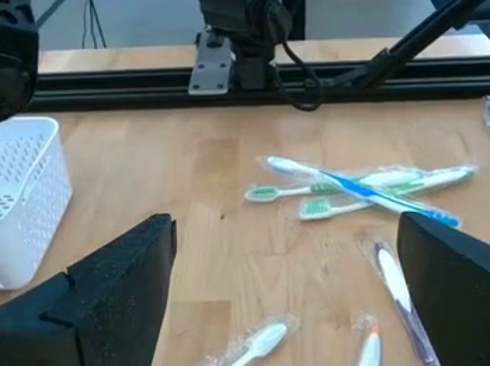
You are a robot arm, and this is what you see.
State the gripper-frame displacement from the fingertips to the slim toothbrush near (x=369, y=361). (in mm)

79 millimeters right, 192 millimeters down and 150 millimeters forward in the gripper frame.

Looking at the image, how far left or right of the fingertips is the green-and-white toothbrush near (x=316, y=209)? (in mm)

From here, 61 millimeters right.

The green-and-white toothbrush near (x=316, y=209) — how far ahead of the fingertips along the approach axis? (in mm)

292 millimeters forward.

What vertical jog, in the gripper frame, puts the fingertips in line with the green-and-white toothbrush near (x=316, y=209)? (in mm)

The TCP, moving up or down in gripper coordinates to center on the green-and-white toothbrush near (x=316, y=209), needs to go 147 millimeters down.

